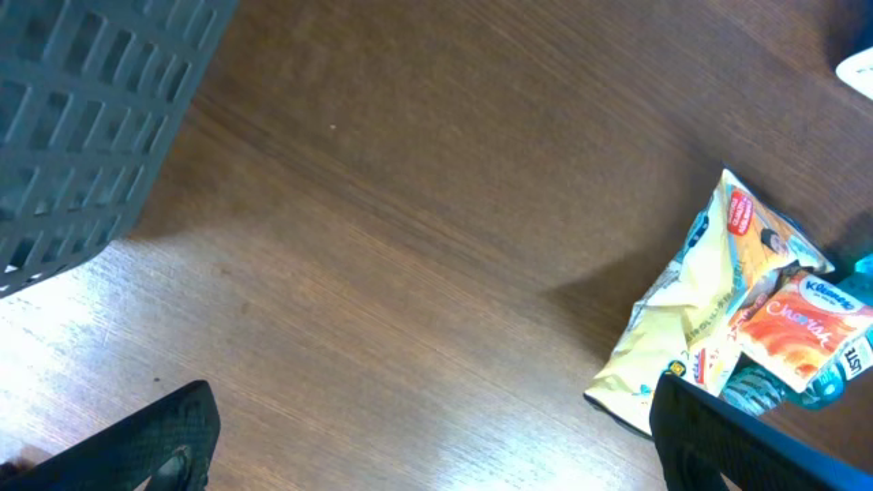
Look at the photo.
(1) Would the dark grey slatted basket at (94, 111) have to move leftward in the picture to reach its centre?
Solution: No
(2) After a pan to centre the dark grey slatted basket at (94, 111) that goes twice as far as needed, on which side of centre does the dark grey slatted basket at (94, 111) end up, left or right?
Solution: Right
